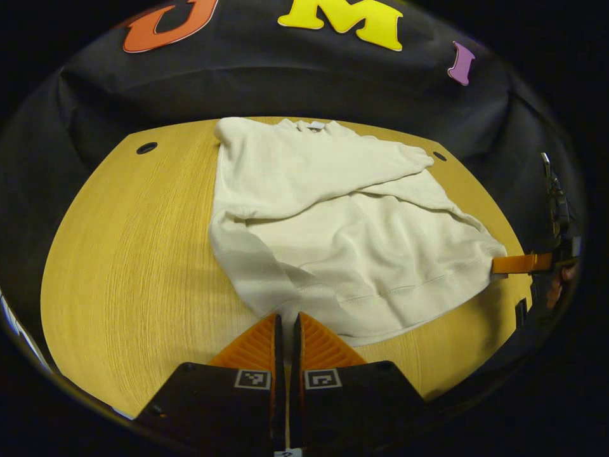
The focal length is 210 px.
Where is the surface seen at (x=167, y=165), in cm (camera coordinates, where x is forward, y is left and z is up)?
(24.6, 20.9, 11.3)

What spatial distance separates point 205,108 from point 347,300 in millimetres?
485

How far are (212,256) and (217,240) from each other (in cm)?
2.3

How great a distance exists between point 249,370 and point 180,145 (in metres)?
0.379

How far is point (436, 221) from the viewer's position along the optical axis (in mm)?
245

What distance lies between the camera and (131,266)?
5.79 inches

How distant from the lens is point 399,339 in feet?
0.479

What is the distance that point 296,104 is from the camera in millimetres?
380

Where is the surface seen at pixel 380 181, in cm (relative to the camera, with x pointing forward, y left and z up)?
(26.3, -10.6, 7.4)

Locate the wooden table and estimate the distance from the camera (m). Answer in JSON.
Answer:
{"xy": [140, 253], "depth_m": 0.158}

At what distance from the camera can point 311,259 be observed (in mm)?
180

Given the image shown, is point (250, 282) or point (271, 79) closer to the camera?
point (250, 282)

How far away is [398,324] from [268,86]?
0.502 m

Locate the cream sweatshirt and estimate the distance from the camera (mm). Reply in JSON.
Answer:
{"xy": [342, 235], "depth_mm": 199}

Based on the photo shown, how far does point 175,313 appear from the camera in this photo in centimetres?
13.3

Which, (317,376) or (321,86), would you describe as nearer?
(317,376)

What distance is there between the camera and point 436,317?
158 mm

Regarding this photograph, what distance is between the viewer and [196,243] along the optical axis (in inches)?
7.00

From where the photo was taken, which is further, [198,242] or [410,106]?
[410,106]
